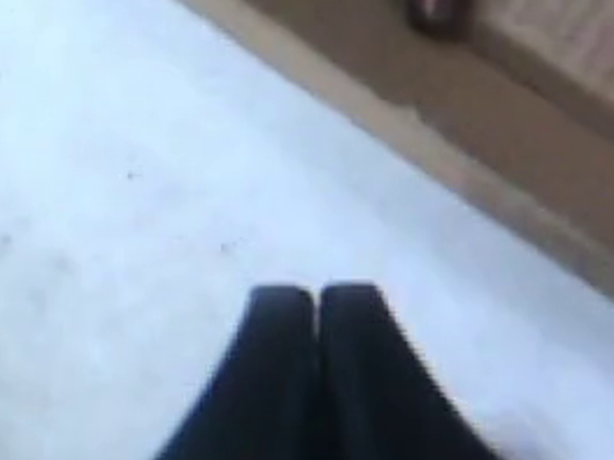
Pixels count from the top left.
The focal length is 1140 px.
In terms of distance to the camera, between the spot at pixel <610, 200> and the spot at pixel <396, 291> the larger belongs to the spot at pixel <396, 291>.
Of the cardboard box located at <501, 166> and the spot at pixel <126, 412>, nearest the camera position is the cardboard box located at <501, 166>.
Between the spot at pixel <150, 184> and the spot at pixel <405, 361>, the lens is nearest to the spot at pixel <405, 361>.
The distance between the lens and the spot at pixel <75, 282> is 223 millimetres.
Looking through the camera, the spot at pixel <515, 124> is about 173 millimetres away.
Measured in 3D, the distance from the cardboard box located at <501, 166> to the spot at pixel <126, 412> is 103 millimetres.
